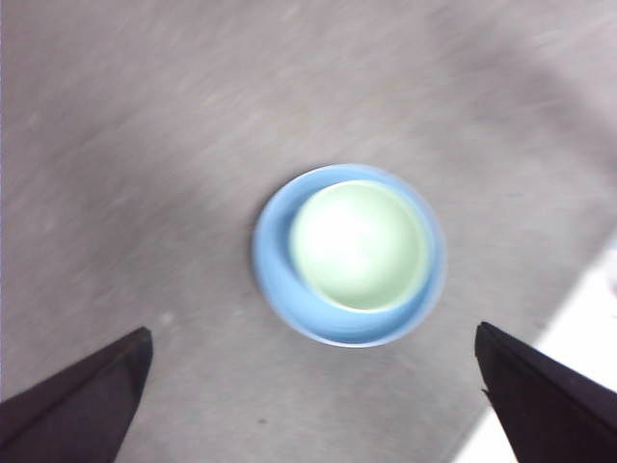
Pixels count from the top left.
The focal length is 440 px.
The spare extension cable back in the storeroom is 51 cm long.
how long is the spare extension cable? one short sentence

The spare extension cable is 51 cm long.

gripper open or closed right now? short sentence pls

The gripper is open.

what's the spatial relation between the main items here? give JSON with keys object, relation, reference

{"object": "pale green cup or bowl", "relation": "in", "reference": "blue bowl"}

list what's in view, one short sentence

A pale green cup or bowl, a blue bowl, a grey surface, a blurry white area at the right, and two dark gripper fingers.

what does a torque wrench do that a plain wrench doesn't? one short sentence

It lets you tighten a fastener to a specific torque.

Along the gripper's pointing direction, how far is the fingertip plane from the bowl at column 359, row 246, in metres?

Approximately 0.348 meters

